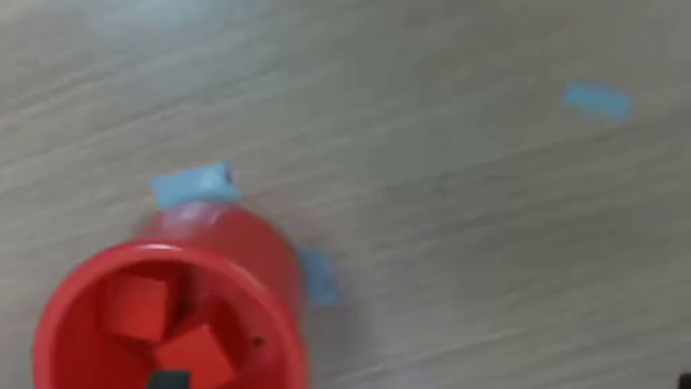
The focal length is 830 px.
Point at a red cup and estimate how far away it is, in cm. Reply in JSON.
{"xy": [199, 295], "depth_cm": 34.8}
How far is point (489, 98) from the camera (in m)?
0.319
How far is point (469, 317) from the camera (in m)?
0.340
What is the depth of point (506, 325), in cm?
33.8
